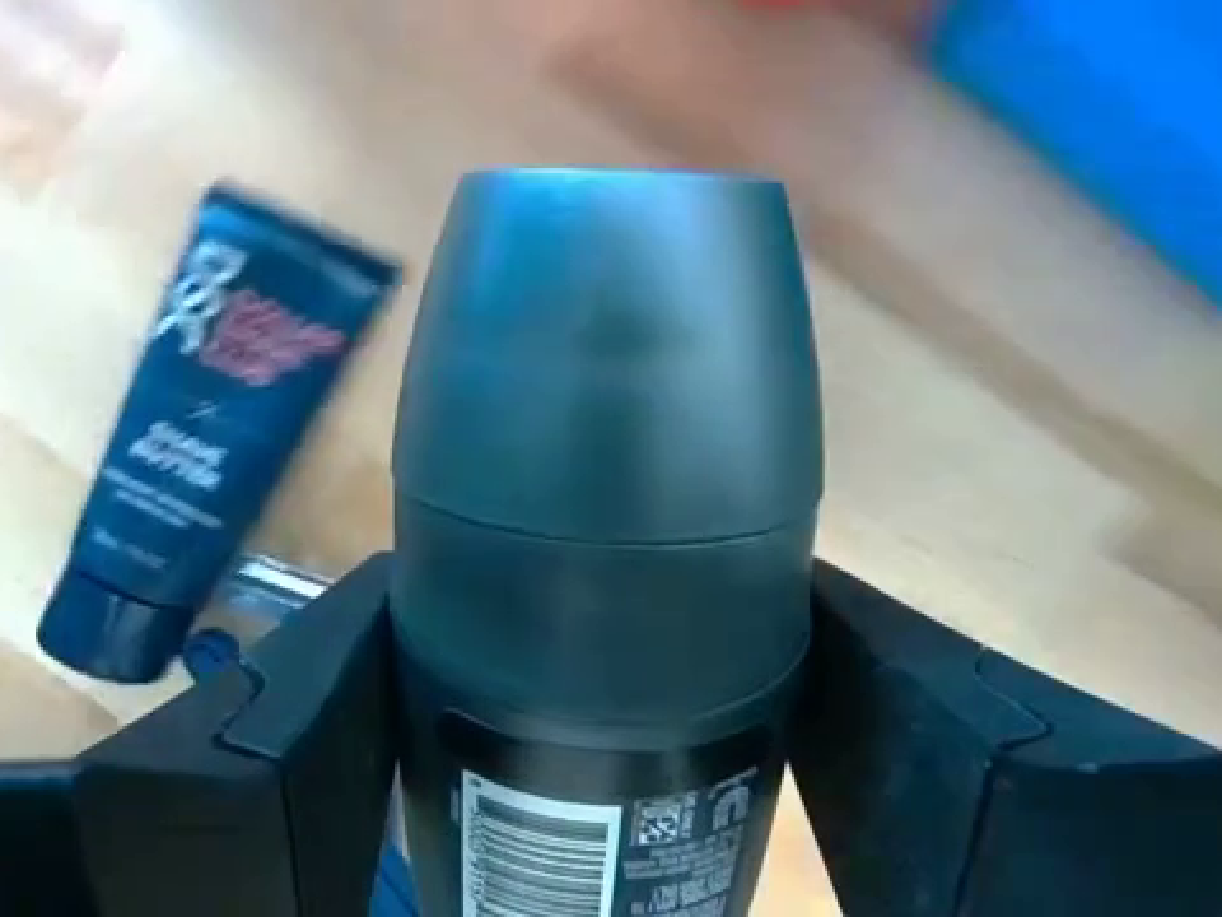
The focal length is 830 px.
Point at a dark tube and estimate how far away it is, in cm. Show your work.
Pixel: (207, 434)
Opposite edges: (102, 679), (308, 222)
Size in pixels = √((308 − 102)² + (679 − 222)²) = 501 px
Actual size ≈ 10.4 cm
Distance = focal length × actual size ÷ size in pixels = 830 × 10.4 ÷ 501 = 17.2 cm
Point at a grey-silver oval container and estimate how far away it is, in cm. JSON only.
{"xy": [602, 383], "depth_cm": 7.1}
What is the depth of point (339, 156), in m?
0.177
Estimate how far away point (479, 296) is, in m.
0.075
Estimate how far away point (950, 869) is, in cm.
6.6
